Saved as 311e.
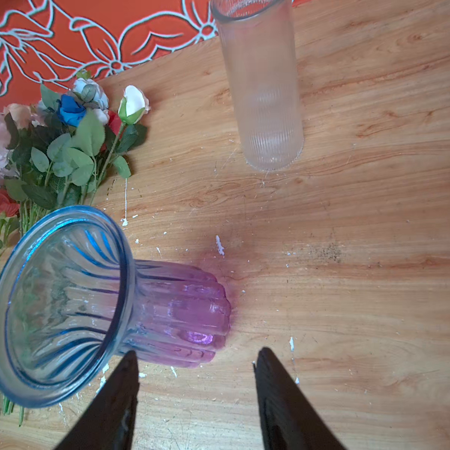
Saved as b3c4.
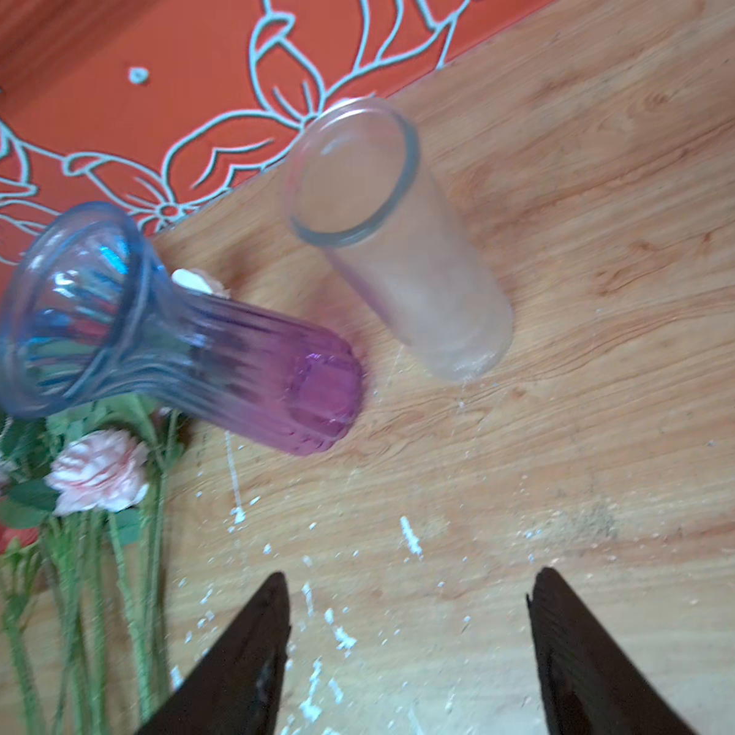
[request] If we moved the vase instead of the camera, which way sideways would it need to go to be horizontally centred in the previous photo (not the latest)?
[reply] Right.
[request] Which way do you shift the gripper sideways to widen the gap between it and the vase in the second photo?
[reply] Right.
